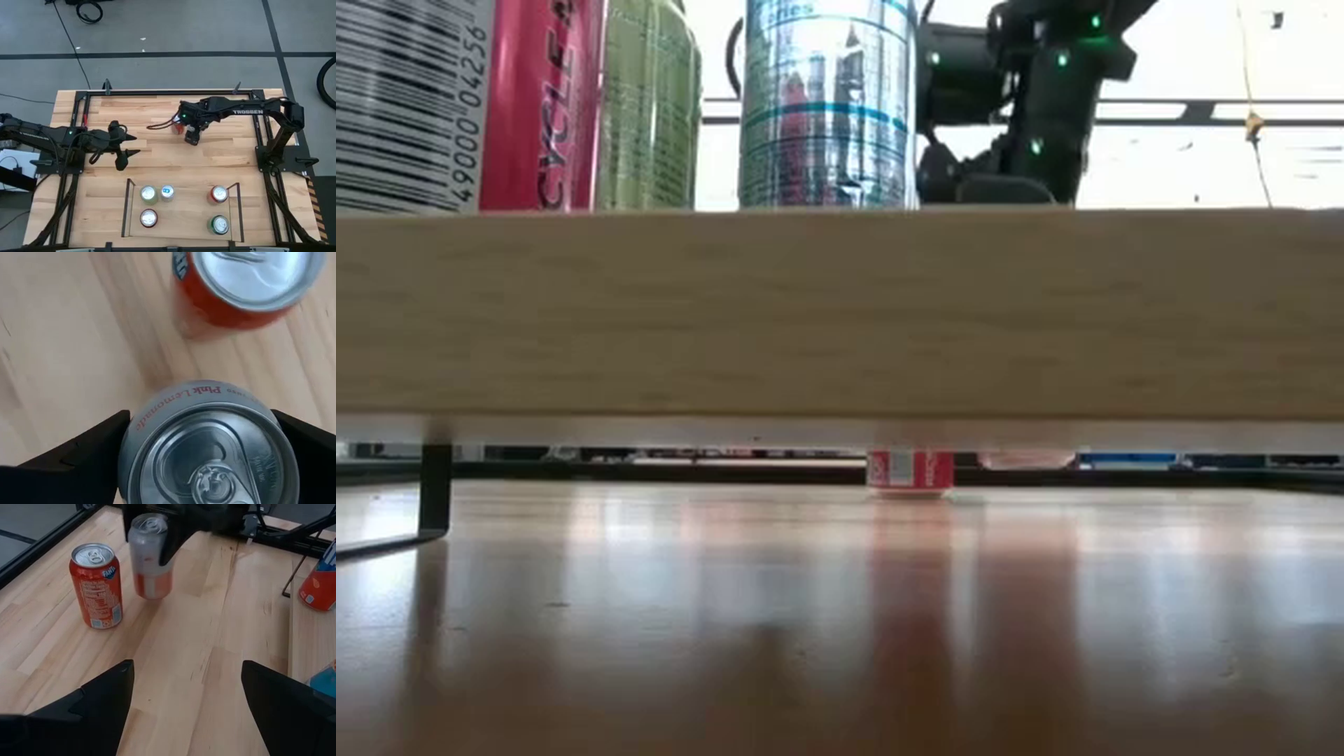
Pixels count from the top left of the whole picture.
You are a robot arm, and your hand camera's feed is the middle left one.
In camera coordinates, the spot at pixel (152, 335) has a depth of twenty-one centimetres.
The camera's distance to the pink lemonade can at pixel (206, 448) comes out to seven centimetres.
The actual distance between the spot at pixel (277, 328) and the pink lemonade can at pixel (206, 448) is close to eighteen centimetres.
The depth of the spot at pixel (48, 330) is twenty-one centimetres.
